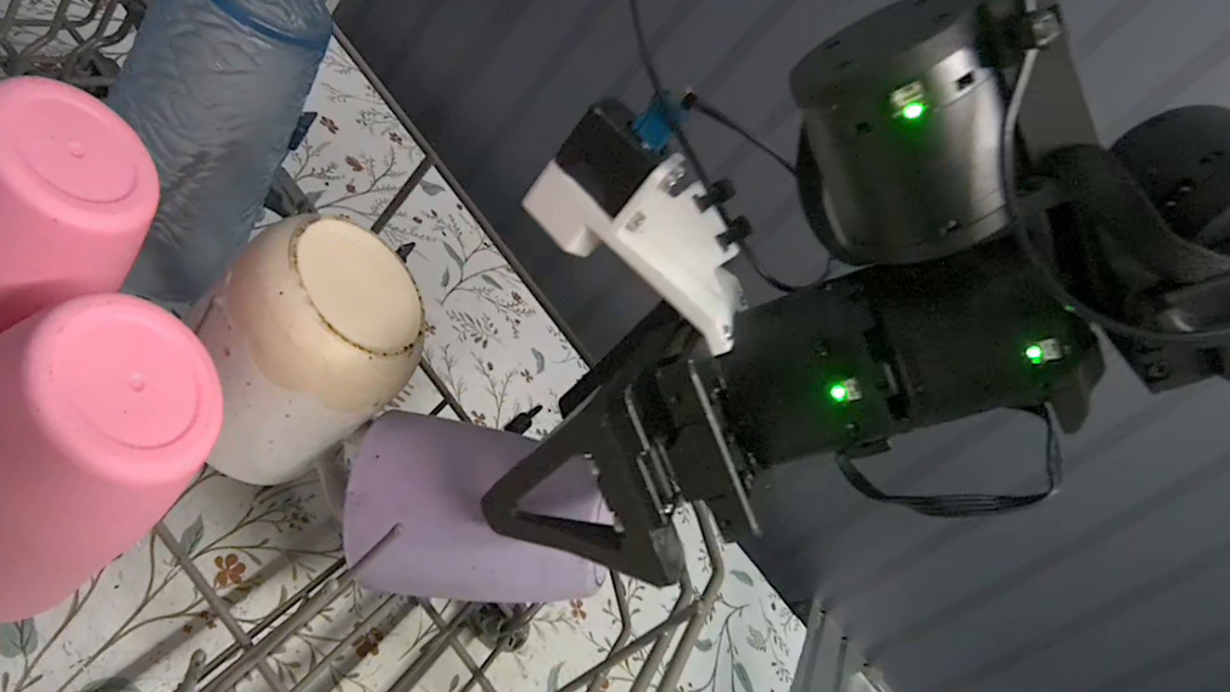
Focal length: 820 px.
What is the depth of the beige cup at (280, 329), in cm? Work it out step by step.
Actual span: about 7.8 cm
Edges: (232, 267), (356, 426)
Span in pixels = sqrt((356 - 232)^2 + (426 - 267)^2) = 202 px
Depth = focal length * actual span / span in pixels = 820 * 7.8 / 202 = 31.7 cm
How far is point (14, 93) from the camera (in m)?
0.267
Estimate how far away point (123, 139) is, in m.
0.293
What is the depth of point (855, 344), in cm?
27.5
